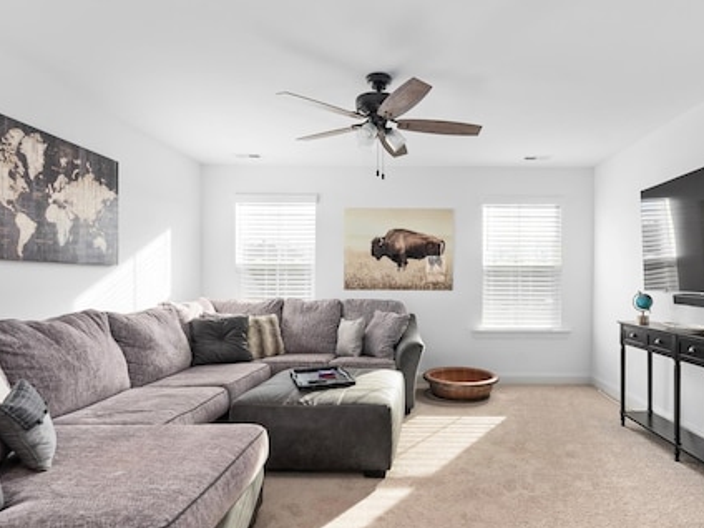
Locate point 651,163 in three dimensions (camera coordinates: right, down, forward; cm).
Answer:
(260, -87, 380)

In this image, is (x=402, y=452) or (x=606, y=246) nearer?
(x=402, y=452)

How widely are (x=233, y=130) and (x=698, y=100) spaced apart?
364 cm

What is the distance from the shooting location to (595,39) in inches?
93.4

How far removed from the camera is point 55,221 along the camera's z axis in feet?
10.9

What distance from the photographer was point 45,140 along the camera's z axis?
3.22 metres

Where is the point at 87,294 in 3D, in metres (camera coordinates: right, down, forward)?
(-1.90, 0.24, 3.69)

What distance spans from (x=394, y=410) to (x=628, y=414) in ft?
6.85

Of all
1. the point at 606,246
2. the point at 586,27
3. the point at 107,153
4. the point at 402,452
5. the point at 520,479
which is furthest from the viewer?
the point at 606,246

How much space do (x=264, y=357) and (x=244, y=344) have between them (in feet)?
1.02

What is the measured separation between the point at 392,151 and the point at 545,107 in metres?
1.24

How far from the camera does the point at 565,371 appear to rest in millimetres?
5043

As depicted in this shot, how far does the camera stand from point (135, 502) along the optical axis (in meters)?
1.48

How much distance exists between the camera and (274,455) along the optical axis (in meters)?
2.86

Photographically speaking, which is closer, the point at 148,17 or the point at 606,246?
the point at 148,17

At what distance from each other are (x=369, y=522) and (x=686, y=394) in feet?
8.69

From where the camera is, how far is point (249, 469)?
1.98m

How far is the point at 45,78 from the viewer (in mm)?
3244

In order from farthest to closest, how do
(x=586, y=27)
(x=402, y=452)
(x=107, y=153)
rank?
(x=107, y=153) → (x=402, y=452) → (x=586, y=27)

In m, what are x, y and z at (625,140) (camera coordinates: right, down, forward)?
(2.52, -1.13, 4.07)

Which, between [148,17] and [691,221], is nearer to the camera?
[148,17]

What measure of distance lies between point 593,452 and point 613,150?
2944mm

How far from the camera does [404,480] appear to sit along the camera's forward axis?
108 inches
